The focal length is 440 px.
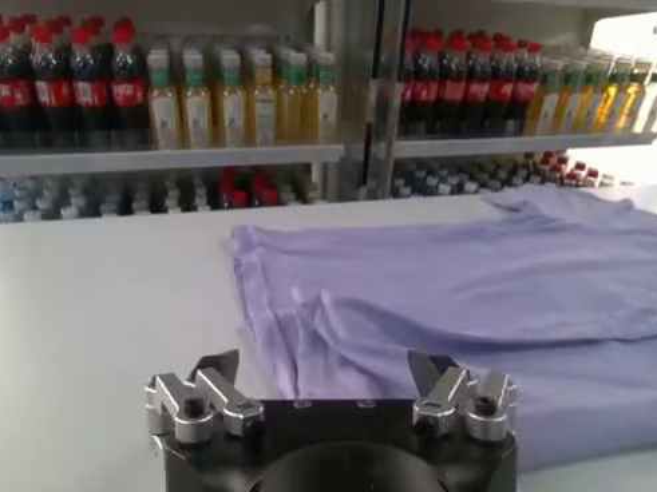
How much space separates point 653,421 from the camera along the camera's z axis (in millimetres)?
257

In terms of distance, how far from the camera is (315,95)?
997 mm

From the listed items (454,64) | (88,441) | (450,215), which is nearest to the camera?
(88,441)

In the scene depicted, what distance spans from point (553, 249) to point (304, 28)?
3.407 feet

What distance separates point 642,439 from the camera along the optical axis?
0.251 metres

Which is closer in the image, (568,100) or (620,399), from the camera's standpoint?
(620,399)

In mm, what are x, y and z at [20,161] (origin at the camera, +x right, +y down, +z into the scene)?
(-612, -169, 834)

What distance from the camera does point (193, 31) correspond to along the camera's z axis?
1.151 m

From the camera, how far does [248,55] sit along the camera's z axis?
956 mm

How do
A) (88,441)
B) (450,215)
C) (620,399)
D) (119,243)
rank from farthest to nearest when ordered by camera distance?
(450,215)
(119,243)
(620,399)
(88,441)

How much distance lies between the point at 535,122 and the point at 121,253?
1.158 metres

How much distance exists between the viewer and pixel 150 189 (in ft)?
3.694

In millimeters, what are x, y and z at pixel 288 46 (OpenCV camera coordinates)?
(-99, -485, 1073)

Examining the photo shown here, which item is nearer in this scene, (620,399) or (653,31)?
(620,399)

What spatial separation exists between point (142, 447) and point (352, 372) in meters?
0.130

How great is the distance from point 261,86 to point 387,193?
367 mm

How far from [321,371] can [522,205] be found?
0.393 m

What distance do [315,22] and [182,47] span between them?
42.3cm

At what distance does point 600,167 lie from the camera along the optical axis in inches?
62.73

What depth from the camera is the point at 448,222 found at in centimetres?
51.1

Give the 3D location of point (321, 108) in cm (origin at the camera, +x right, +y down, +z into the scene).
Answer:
(-1.7, -31.1, 100.9)

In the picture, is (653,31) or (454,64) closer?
(454,64)

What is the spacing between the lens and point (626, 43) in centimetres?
144.9
